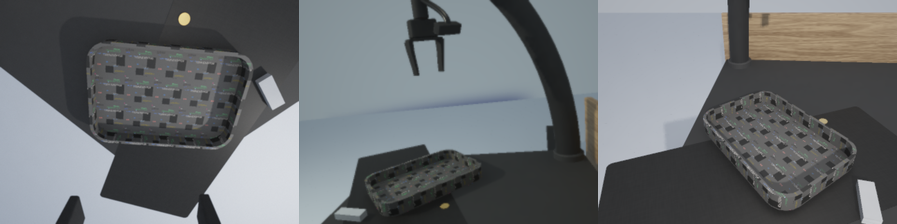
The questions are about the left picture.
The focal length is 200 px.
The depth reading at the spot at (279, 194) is 155.2 cm.
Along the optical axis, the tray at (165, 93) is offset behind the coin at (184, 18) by 6.5 cm.
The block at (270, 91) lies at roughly 42.0 cm from the camera.
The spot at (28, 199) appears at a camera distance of 156.4 cm.
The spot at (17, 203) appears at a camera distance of 158.5 cm.
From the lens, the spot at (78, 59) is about 40.6 cm away.
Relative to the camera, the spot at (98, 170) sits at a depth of 143.6 cm.
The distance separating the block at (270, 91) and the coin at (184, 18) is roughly 23.5 cm.
